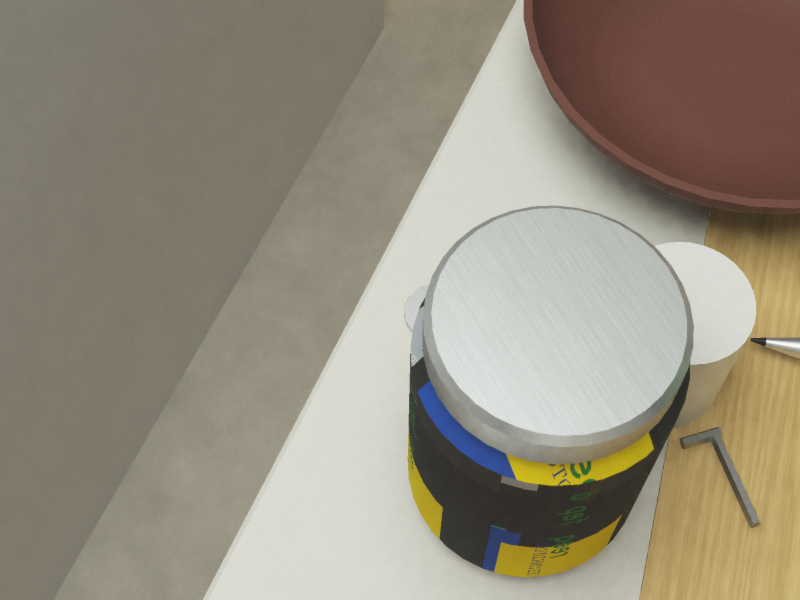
viewer distance to the jar at pixel x=543, y=386: 29.7 centimeters
the hex key at pixel x=727, y=467 z-depth: 39.4 centimeters
nearer the camera, point x=617, y=479 or point x=270, y=420: Point x=617, y=479
point x=141, y=321 camera depth: 122.6 centimeters
estimated depth of point x=636, y=261: 31.3 centimeters
point x=723, y=174 depth beyond point x=497, y=225: 12.4 centimeters
camera-to-point x=734, y=354 distance: 36.5 centimeters
